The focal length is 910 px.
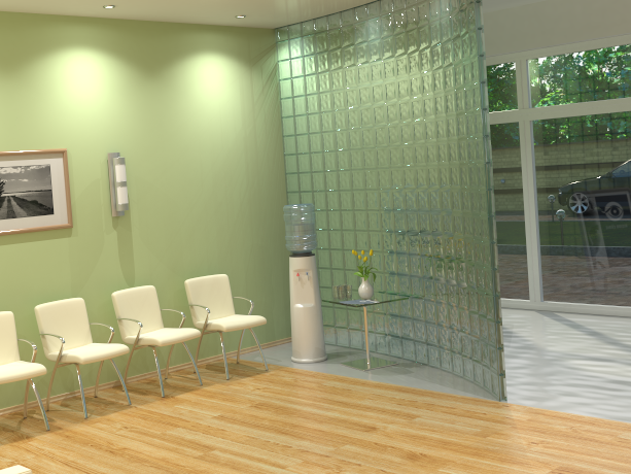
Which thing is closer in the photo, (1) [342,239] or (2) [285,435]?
(2) [285,435]

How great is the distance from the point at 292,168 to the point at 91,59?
2579 millimetres

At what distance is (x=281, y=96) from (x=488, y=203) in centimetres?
342

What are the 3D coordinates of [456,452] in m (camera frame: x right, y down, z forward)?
(0.89, 1.36, 5.93)

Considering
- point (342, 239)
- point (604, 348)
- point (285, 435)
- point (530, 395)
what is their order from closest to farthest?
1. point (285, 435)
2. point (530, 395)
3. point (604, 348)
4. point (342, 239)

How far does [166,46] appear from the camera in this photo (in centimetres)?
863

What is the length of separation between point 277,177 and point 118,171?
82.9 inches

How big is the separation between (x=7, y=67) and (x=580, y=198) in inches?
249

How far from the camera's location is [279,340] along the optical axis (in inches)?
383

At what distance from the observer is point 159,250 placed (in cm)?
859

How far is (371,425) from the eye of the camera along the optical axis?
261 inches

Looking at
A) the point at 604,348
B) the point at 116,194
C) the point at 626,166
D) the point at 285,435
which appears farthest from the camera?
the point at 626,166

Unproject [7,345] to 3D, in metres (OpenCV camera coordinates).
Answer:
(-2.46, 0.87, 7.18)

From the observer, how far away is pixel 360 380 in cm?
797

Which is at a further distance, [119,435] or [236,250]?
[236,250]

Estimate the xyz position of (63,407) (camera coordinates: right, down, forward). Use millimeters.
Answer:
(-2118, 1432, 7589)

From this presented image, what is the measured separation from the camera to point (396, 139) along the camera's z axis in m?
8.44

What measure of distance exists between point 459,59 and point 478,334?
7.20 feet

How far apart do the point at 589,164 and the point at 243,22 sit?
4.14m

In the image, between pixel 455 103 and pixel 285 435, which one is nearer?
pixel 285 435

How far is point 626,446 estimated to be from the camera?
5.89 meters

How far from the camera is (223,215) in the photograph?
30.1 feet

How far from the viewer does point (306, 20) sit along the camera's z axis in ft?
30.3
